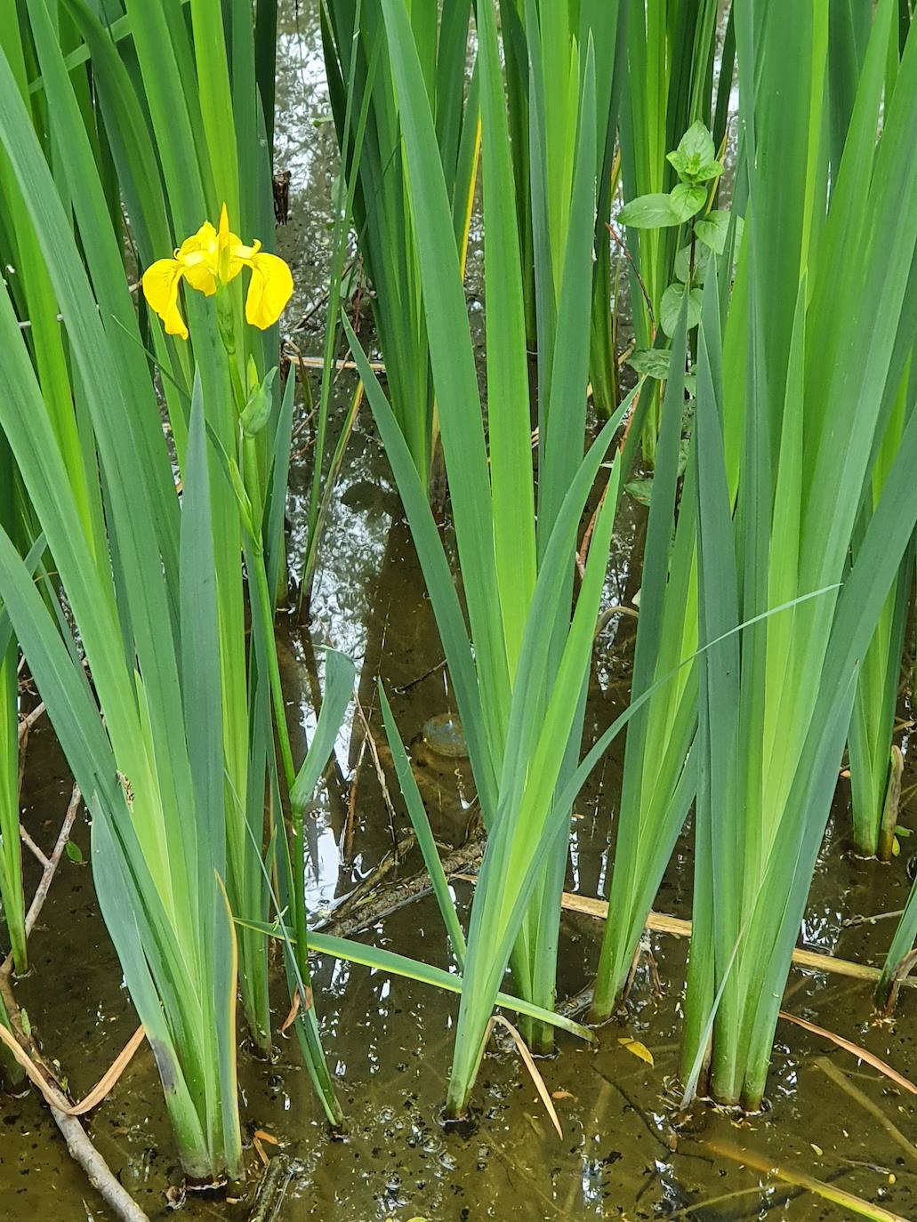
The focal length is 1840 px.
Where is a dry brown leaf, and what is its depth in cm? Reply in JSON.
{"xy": [532, 1071], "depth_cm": 115.6}
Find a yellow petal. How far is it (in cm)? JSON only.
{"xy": [165, 293], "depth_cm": 95.0}
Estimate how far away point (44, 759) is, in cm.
141.1
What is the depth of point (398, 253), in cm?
150.9
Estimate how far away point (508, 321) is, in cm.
103.4
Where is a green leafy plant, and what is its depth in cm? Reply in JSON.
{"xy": [684, 213], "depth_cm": 130.0}
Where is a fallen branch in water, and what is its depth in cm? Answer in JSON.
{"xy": [401, 894], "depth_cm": 131.1}
